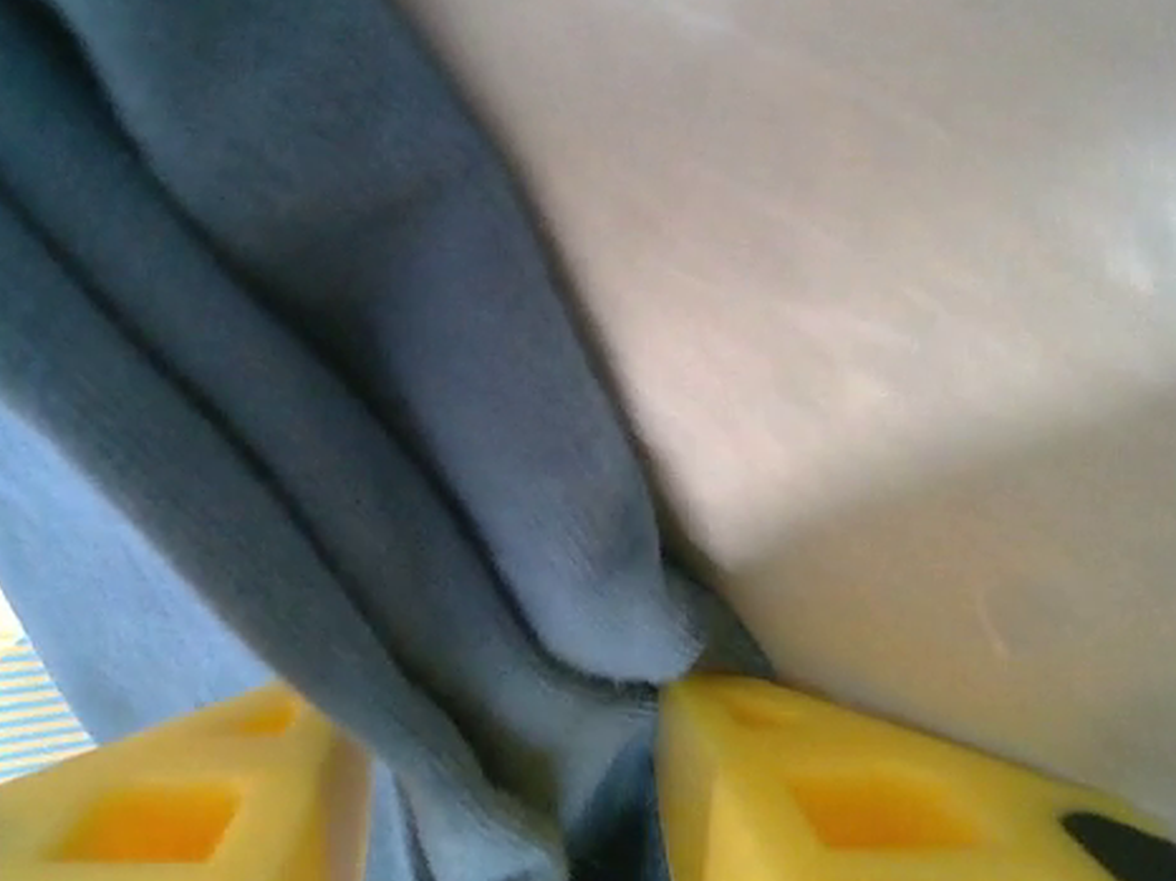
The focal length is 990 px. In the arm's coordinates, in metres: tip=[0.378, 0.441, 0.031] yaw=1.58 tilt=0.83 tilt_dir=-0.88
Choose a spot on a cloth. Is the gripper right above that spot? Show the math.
Cloth: pixel (79, 150)
Where the gripper would land: (511, 715)
Error right in the image ≈ -0.045 m
Error up in the image ≈ 0.044 m
Image right, in the arm's axes = (cos(yaw), sin(yaw)) = (cos(1.58), sin(1.58)) = (-0.009, 1.000)
Image up, in the arm's axes = (-sin(yaw), cos(yaw)) = (-1.000, -0.009)
Move = error right × image right + error up × image up = -0.045 × (-0.009, 1.000) + 0.044 × (-1.000, -0.009) = (-0.044, -0.045) m
Goal = tip + move = (0.378, 0.441) + (-0.044, -0.045) = (0.334, 0.396) m
Length of the move = √((-0.044)² + (-0.045)²) = 0.063 m
Lined up (within 0.02 m)? 0.063 ≥ 0.02, so no
